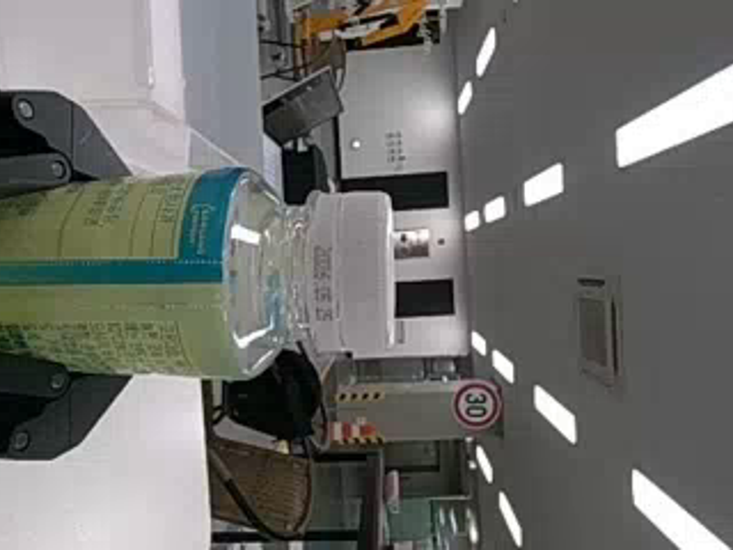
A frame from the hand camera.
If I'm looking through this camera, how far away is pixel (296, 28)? 4.82 metres
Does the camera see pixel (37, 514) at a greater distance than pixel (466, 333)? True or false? false
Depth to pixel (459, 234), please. 5.79 metres
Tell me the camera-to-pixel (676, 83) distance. 2.77 metres
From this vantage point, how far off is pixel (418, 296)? 5.82 metres
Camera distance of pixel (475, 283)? 5.76 metres
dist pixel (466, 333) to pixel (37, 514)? 5.67 metres
